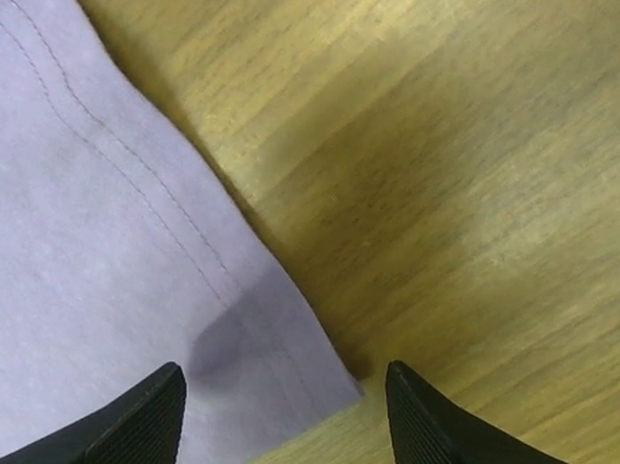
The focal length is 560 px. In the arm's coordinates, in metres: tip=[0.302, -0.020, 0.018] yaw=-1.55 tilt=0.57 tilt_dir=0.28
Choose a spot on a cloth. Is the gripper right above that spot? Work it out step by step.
Cloth: pixel (46, 245)
Spot straight below the gripper: (285, 366)
Error right in the image ~ -0.065 m
Error up in the image ~ 0.032 m
Image right, in the arm's axes = (cos(yaw), sin(yaw)) = (cos(-1.55), sin(-1.55)) = (0.021, -1.000)
Image up, in the arm's axes = (-sin(yaw), cos(yaw)) = (1.000, 0.021)
Move = error right * image right + error up * image up = -0.065 * (0.021, -1.000) + 0.032 * (1.000, 0.021) = (0.031, 0.066) m
New position = tip + move = (0.302, -0.020) + (0.031, 0.066) = (0.333, 0.046) m
Distance to move = sqrt(0.031**2 + 0.066**2) = 0.073 m
Lined up (within 0.02 m)? 0.073 >= 0.02, so no
